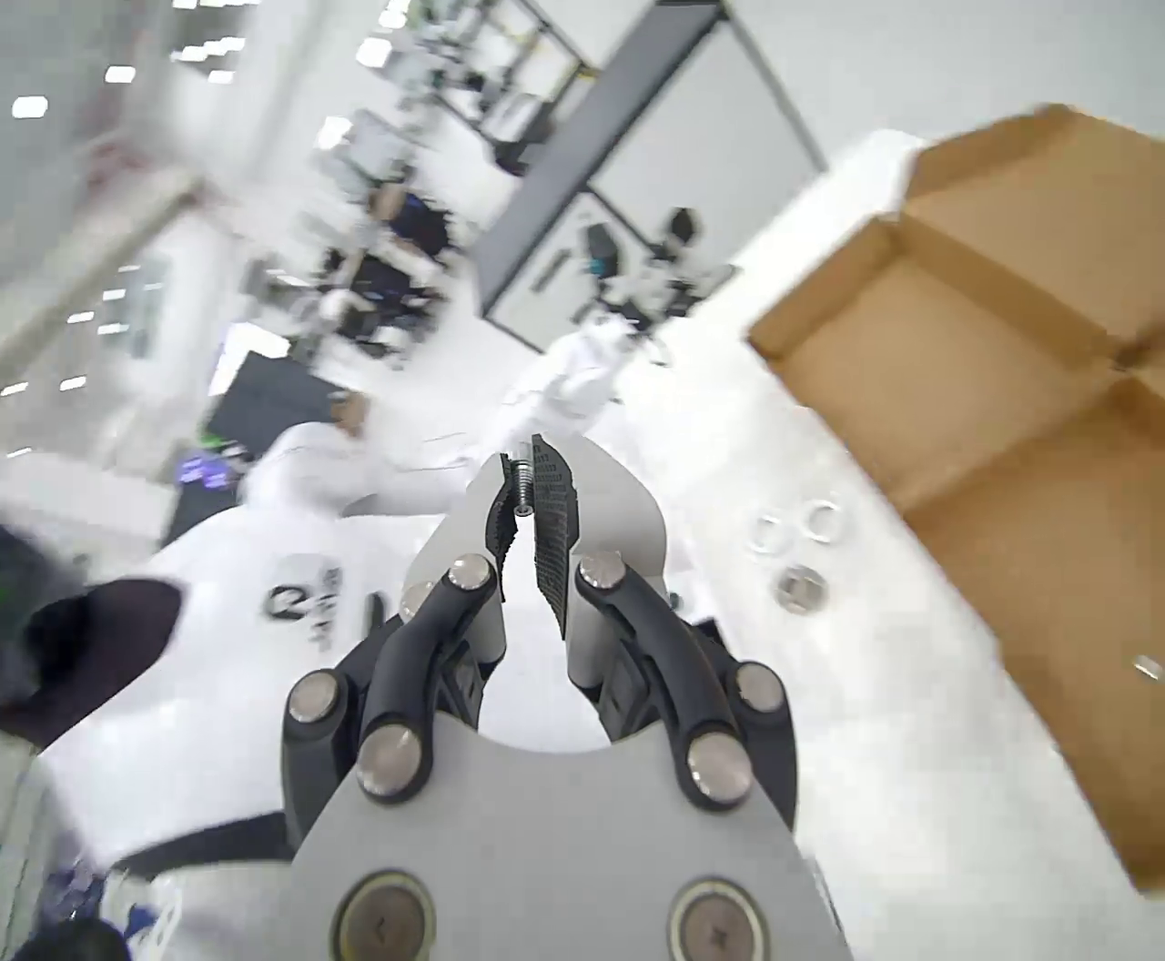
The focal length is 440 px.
<question>If I tell you to grab whichever is farther left in the image, which do you take, the small threaded metal screw at pixel [521, 481] or the round grey flanged nut at pixel [800, 586]?
[a] the small threaded metal screw
[b] the round grey flanged nut</question>
<answer>a</answer>
<question>Dragging both straight at the camera, does the round grey flanged nut at pixel [800, 586] reach it after the small threaded metal screw at pixel [521, 481]?
[a] yes
[b] no</question>
<answer>a</answer>
<question>Compared with the small threaded metal screw at pixel [521, 481], does the round grey flanged nut at pixel [800, 586] need the focus ring turned more toward minimum focus?
[a] yes
[b] no</question>
<answer>b</answer>
<question>To drag a cursor across this photo from the round grey flanged nut at pixel [800, 586] to the small threaded metal screw at pixel [521, 481], which way would you move the mouse, right or left?
[a] right
[b] left</question>
<answer>b</answer>
